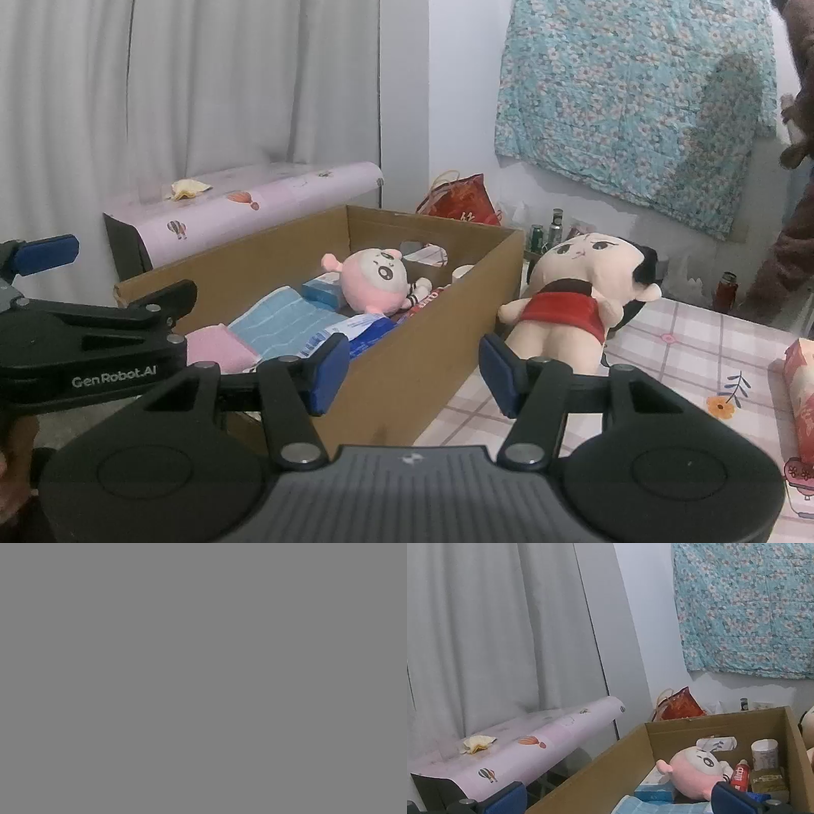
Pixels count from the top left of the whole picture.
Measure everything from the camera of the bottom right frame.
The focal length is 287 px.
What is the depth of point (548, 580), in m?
1.339
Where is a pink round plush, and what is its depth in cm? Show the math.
Position in the image: (693, 772)
Edge pixels: (675, 788), (711, 753)
Apparent size = sqrt((711 - 675)^2 + (788 - 753)^2) = 50 px
True size: about 7.7 cm
Distance from the camera = focal length * true size / apparent size = 287 * 7.7 / 50 = 44.2 cm
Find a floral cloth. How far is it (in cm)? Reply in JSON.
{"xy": [769, 598], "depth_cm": 136.4}
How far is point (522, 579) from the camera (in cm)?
130.5
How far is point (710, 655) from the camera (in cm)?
169.2
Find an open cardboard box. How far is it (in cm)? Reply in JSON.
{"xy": [578, 794], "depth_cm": 35.2}
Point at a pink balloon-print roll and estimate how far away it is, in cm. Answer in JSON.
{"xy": [524, 747], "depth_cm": 78.6}
